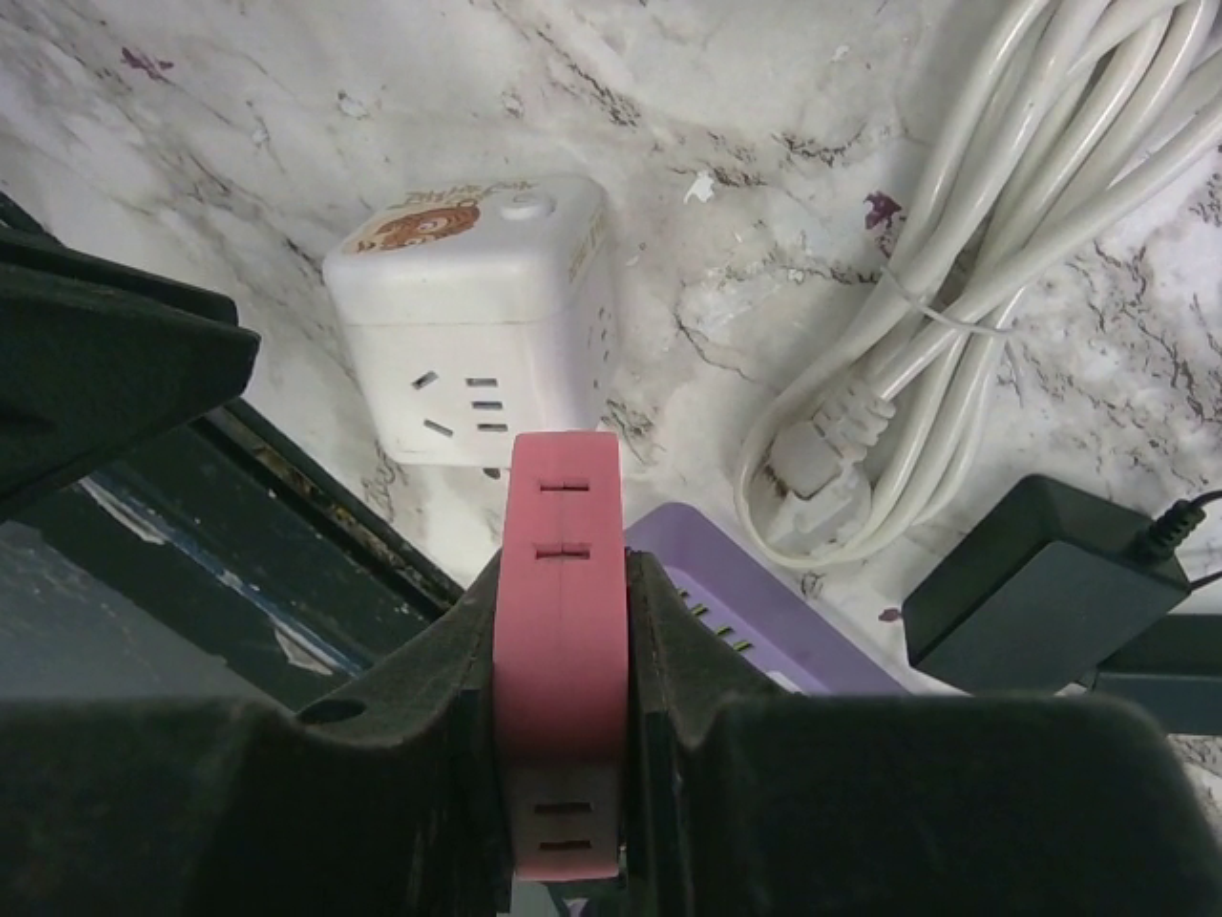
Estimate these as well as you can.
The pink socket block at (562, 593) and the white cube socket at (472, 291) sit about 9 cm from each other.
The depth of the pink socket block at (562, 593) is 10 cm.
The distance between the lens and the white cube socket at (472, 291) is 16 cm.
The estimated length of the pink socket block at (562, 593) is 7 cm.
